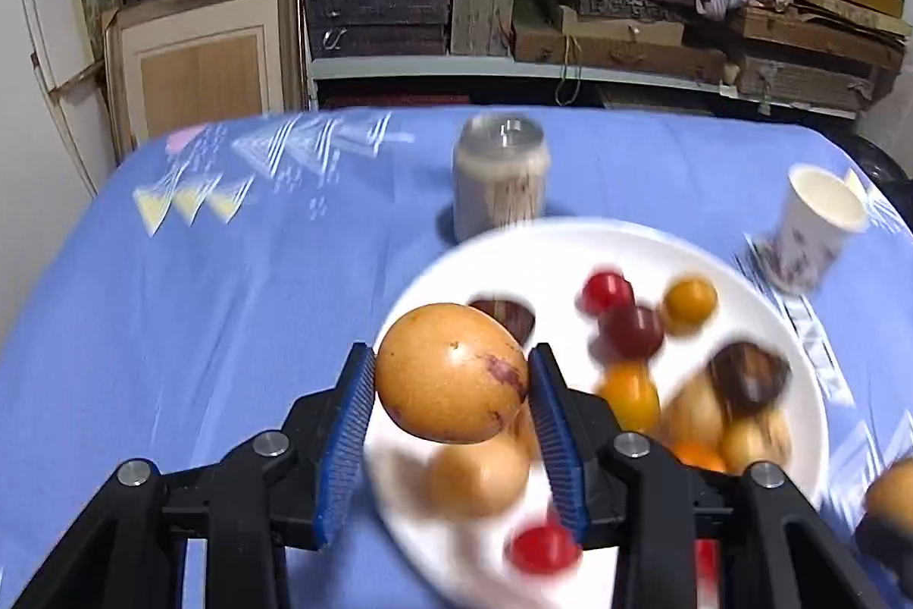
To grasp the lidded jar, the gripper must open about 61 mm.
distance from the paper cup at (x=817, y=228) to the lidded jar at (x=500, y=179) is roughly 230 mm
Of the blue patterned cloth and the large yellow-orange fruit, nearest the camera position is the large yellow-orange fruit.
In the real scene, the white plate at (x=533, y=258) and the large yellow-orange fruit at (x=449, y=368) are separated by 200 mm, point to point.
